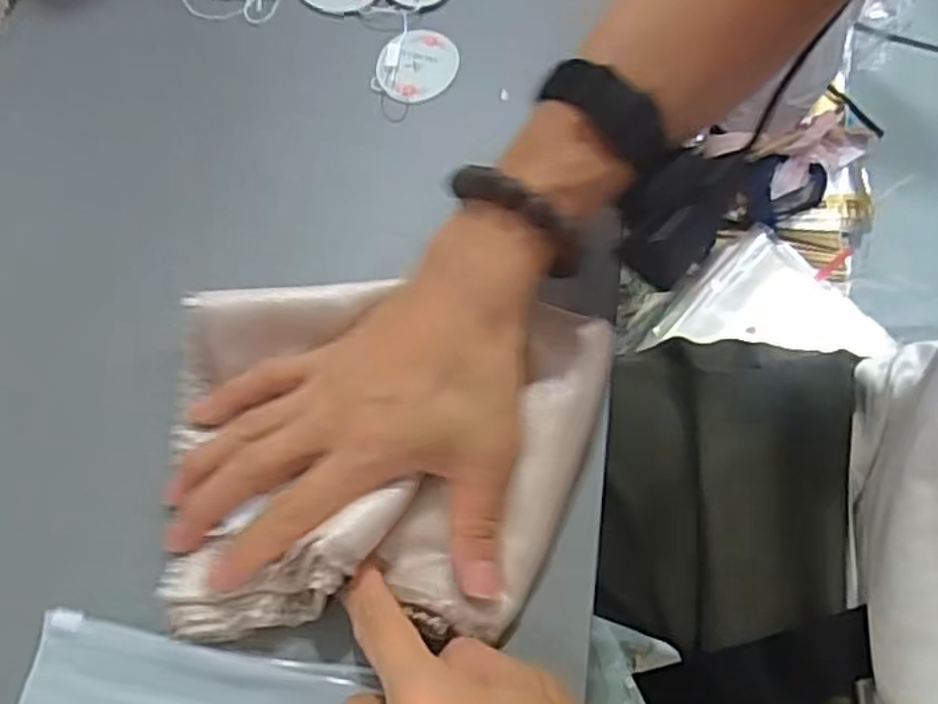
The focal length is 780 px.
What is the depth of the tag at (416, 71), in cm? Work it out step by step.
Edges: (375, 65), (459, 65)
Actual span: about 5.1 cm
Span in pixels = 459 - 375 = 84 px
Distance from the camera = focal length * actual span / span in pixels = 780 * 5.1 / 84 = 47.4 cm
